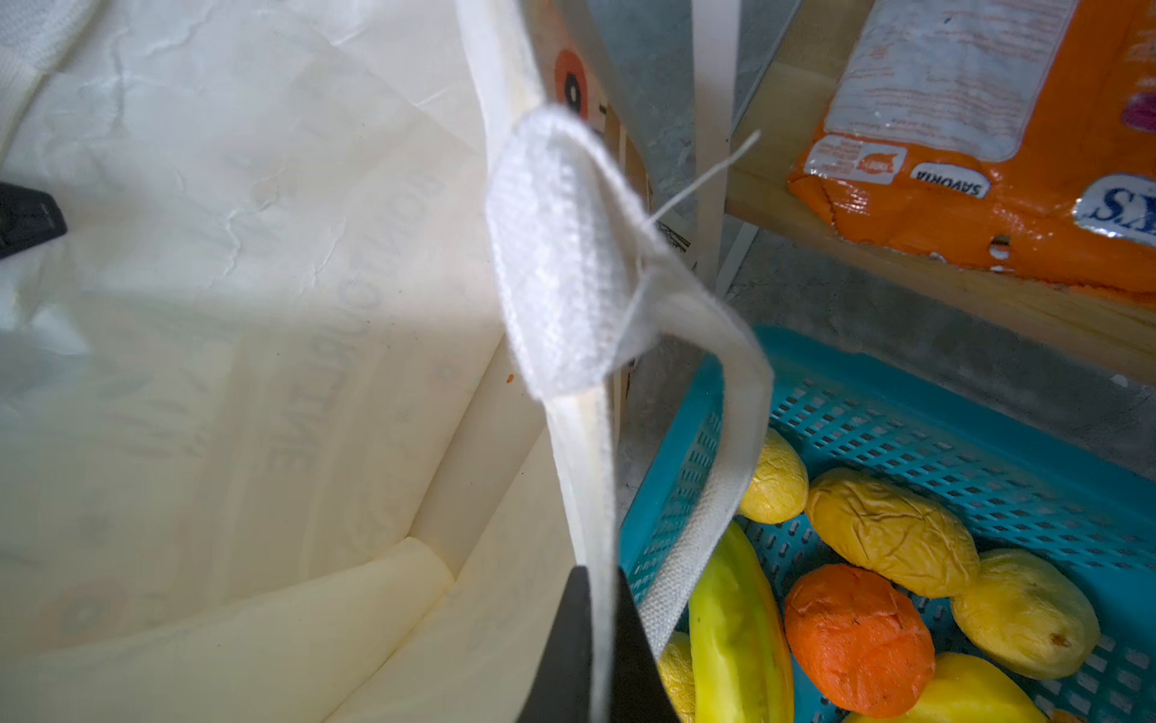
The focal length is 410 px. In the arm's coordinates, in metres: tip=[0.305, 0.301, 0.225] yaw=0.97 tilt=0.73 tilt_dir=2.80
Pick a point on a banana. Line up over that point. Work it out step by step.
Banana: at (738, 625)
Going straight down, the gripper lands at: (640, 517)
Gap right in the picture ~ 0.046 m
Gap up in the picture ~ -0.049 m
Picture right, in the arm's axes = (cos(yaw), sin(yaw)) = (cos(0.97), sin(0.97)) = (0.565, 0.825)
Picture up, in the arm's axes = (-sin(yaw), cos(yaw)) = (-0.825, 0.565)
Move = gap right * picture right + gap up * picture up = 0.046 * (0.565, 0.825) + (-0.049) * (-0.825, 0.565) = (0.066, 0.010) m
Target = tip + move = (0.305, 0.301) + (0.066, 0.010) = (0.371, 0.311) m
Length of the move = sqrt(0.066**2 + 0.010**2) = 0.067 m
Lined up to begin with (within 0.02 m)? 0.067 >= 0.02, so no
